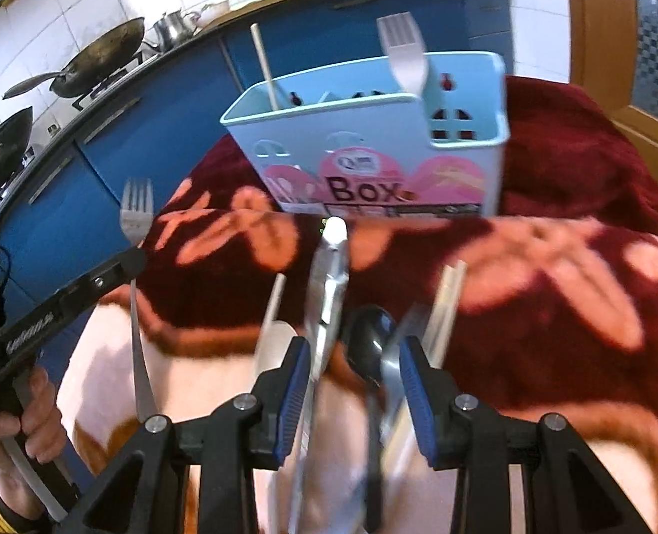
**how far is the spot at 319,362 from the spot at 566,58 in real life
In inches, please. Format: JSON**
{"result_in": 59.1}

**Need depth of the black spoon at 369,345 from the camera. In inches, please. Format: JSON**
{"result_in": 6.2}

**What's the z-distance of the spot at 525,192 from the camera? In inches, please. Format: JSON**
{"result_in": 8.5}

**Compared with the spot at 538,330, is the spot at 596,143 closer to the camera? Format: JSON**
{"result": false}

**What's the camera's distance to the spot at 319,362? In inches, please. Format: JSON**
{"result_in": 6.5}

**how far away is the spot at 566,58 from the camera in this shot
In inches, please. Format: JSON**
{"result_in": 30.2}

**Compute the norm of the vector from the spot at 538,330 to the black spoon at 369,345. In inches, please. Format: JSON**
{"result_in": 3.7}

